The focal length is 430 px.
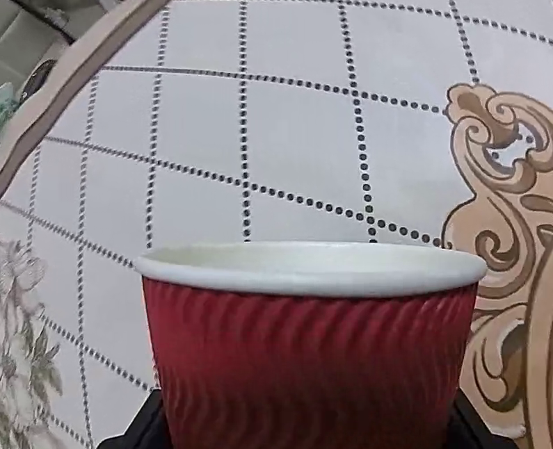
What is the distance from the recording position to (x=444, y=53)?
0.595 ft

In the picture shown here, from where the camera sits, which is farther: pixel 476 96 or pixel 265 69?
pixel 265 69

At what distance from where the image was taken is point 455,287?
0.236 ft

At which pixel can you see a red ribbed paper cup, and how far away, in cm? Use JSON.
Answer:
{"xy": [309, 421], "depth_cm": 6.7}

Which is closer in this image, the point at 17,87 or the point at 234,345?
the point at 234,345

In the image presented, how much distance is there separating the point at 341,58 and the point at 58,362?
0.239 m

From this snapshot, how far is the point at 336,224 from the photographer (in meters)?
0.183

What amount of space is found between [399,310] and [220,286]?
29 millimetres

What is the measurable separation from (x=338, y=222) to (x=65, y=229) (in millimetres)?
175

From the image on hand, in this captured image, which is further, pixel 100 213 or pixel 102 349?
pixel 100 213

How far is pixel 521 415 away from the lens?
0.447 feet

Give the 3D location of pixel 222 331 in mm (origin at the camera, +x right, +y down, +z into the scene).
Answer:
(-9, 18, 69)

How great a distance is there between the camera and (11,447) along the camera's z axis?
0.793ft

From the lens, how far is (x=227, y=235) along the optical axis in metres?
0.201

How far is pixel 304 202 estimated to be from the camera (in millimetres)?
191

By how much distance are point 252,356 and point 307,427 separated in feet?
0.053

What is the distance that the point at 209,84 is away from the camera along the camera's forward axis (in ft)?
0.748

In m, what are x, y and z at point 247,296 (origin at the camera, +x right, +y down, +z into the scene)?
(-0.005, 0.011, 0.066)
